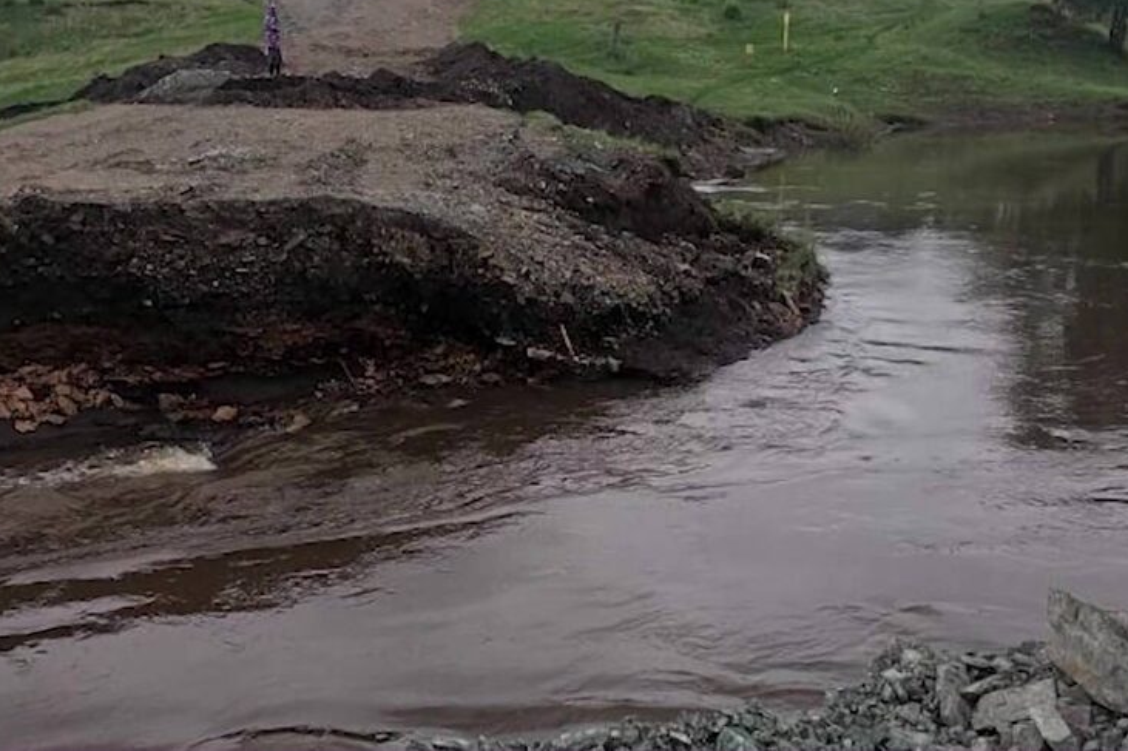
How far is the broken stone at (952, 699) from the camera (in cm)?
780.5
